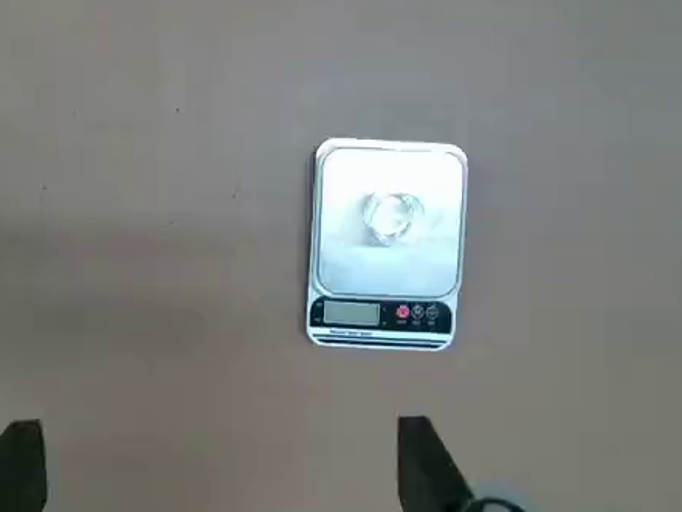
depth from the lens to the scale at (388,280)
22.6 inches
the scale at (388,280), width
5.8 inches
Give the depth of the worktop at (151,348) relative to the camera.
24.0 inches
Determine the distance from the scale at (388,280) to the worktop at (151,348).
9.7 inches
